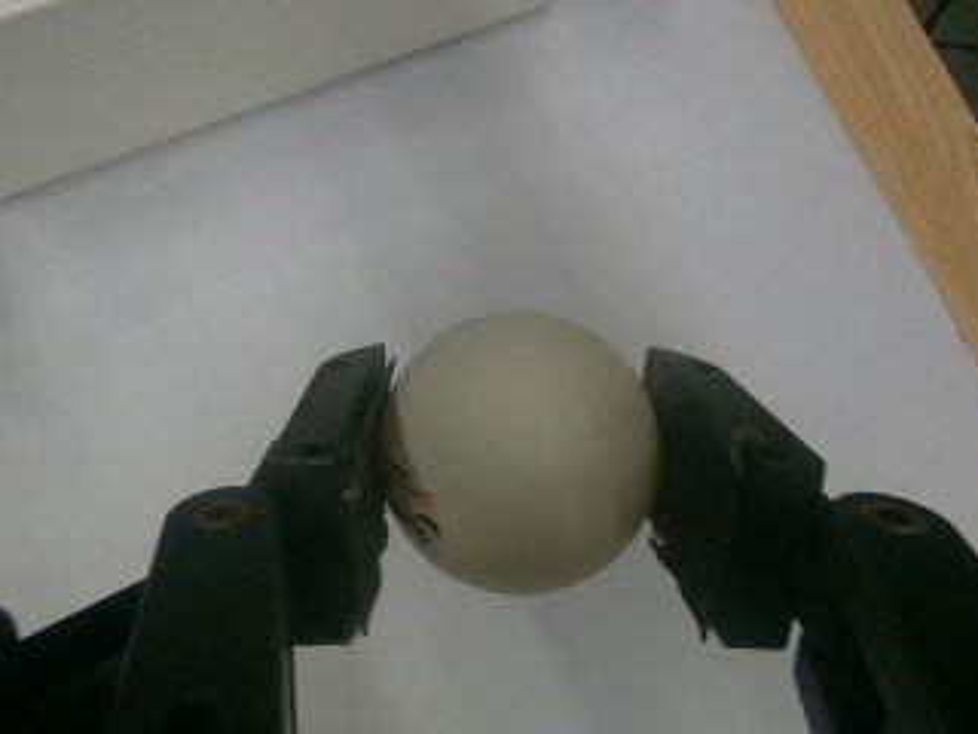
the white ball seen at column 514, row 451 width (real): 3.8 cm
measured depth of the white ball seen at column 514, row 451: 8.4 cm
